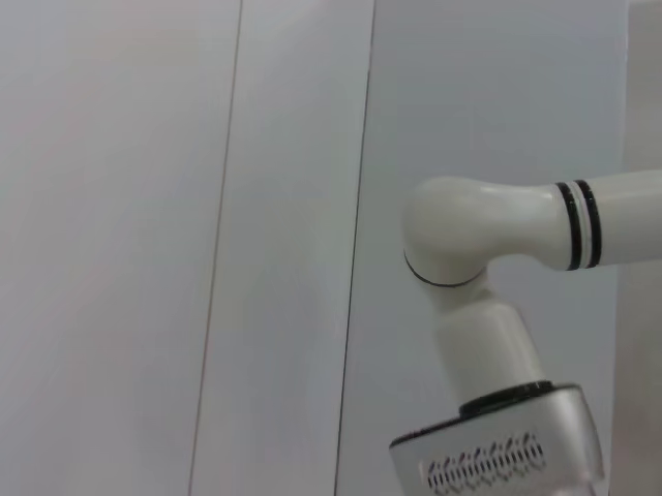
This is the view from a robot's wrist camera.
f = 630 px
The 3D distance between point (272, 249) and the wall panels @ (155, 249) comes to 20.5 cm.
The photo places point (58, 64) at a depth of 48.5 cm.
In this image, the depth of point (298, 343) is roughly 84.0 cm.
From where the picture was taken, point (287, 410) is about 81.8 cm away.
The nearer to the camera, of point (272, 249) and the wall panels @ (155, 249), is the wall panels @ (155, 249).
In the depth comparison of point (72, 19) and point (267, 330), the closer one is point (72, 19).
The camera sees point (281, 216) at a depth of 78.6 cm.
